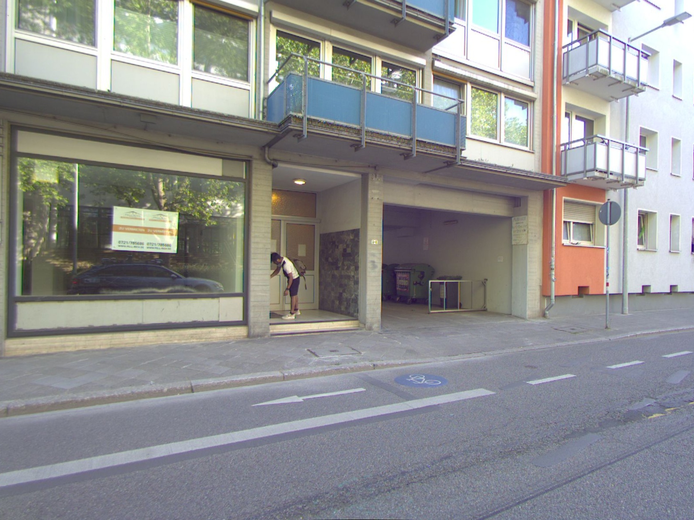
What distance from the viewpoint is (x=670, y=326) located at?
1101 centimetres

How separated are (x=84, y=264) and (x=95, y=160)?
14.1 meters

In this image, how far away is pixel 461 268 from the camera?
14.4 metres

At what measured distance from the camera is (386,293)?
17.5m

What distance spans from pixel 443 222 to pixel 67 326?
11.7 metres

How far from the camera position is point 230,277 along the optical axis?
29.2 ft

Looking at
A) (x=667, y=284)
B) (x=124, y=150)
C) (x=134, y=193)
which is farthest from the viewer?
(x=667, y=284)

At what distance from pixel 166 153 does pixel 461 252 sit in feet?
32.5

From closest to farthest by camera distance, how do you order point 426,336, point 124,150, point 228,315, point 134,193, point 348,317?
point 124,150 → point 228,315 → point 426,336 → point 348,317 → point 134,193

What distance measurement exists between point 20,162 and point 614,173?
15.1 meters

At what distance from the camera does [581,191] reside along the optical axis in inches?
505

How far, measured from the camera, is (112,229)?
729 centimetres

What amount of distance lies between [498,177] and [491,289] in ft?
12.8

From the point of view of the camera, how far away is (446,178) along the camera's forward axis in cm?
1048

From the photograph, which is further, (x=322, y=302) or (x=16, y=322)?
(x=322, y=302)

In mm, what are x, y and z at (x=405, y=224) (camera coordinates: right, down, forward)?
(2315, -1346, 16803)

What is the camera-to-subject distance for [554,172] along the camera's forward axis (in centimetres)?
1220

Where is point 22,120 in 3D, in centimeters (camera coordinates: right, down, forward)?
(-488, -203, 667)

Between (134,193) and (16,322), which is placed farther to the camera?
(134,193)

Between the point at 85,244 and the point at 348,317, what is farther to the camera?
the point at 85,244

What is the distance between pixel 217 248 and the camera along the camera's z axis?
10323 mm

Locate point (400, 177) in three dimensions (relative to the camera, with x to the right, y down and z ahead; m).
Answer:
(1.27, -1.90, 10.14)

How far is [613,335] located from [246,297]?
27.6 feet
